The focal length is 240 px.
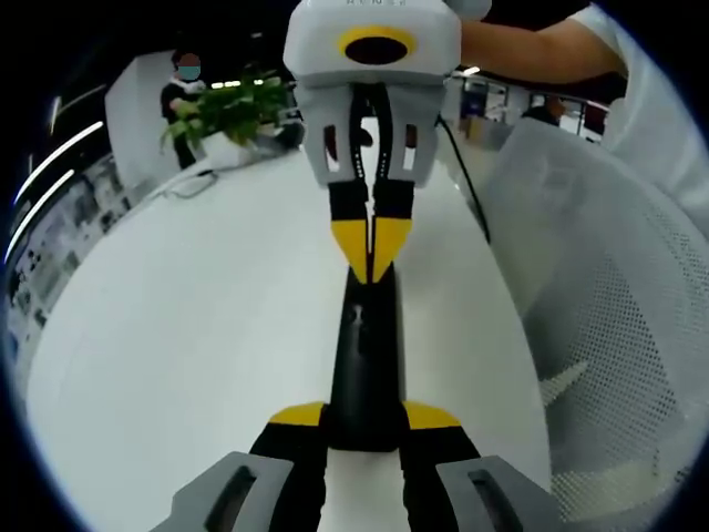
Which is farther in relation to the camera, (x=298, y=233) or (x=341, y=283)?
(x=298, y=233)

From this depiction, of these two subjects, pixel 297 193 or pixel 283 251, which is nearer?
pixel 283 251

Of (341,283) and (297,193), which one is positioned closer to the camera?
(341,283)

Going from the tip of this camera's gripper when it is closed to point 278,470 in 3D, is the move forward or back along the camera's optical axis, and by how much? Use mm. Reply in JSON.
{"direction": "back", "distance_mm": 73}

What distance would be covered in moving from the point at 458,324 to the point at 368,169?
0.358 m

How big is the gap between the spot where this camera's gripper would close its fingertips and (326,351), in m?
0.039

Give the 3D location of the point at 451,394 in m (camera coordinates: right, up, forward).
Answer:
(0.052, -0.066, 0.128)

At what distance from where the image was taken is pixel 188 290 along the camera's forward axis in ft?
0.657

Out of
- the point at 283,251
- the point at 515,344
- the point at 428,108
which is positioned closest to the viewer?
the point at 428,108

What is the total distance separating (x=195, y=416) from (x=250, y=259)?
0.544 feet

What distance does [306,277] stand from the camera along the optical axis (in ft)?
0.673

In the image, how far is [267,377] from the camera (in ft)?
0.458

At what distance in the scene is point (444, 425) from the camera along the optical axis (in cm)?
7.8

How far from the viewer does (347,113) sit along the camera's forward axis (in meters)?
0.104

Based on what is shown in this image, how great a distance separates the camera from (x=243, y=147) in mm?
509

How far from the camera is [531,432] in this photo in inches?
3.94

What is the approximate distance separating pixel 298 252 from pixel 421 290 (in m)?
0.129

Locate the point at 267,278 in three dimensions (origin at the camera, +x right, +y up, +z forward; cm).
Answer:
(-9.3, 0.8, 20.6)

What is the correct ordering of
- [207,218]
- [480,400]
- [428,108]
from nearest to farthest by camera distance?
1. [428,108]
2. [480,400]
3. [207,218]

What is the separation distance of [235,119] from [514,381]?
2.388 ft

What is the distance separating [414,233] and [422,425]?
20.5cm

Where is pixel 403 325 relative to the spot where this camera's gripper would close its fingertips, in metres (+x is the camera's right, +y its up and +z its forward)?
(0.029, 0.023, 0.043)

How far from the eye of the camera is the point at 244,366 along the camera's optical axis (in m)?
0.145

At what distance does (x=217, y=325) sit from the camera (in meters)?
0.169

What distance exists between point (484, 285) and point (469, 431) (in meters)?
0.126

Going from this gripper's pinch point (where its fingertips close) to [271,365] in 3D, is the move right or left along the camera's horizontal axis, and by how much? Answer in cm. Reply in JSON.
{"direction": "left", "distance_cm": 6.3}

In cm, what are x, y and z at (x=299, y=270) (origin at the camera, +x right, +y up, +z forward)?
(-6.3, 1.5, 21.2)
